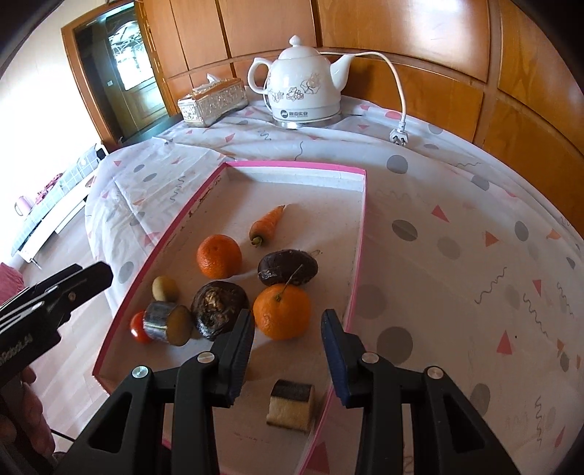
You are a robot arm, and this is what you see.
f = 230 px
camera to the surface at <390, 103> distance pls
I need it in centimeters.
35.9
Out of the surface at <229, 386> and the surface at <136, 235>, which is closer in?
surface at <229, 386>
So how far away from us is the surface at <191, 233> in this picture in centimeters?
24.3
Work out how far the surface at <169, 421> is from the surface at <191, 233>. I need it in centimeters.
19.8
Report the depth value at the surface at <169, 421>. I need it in centimeters.
12.4
Give me the depth of the surface at <132, 331>. I need it in centimeters.
15.4
What's the depth to the surface at <271, 223> in centimeters?
21.4
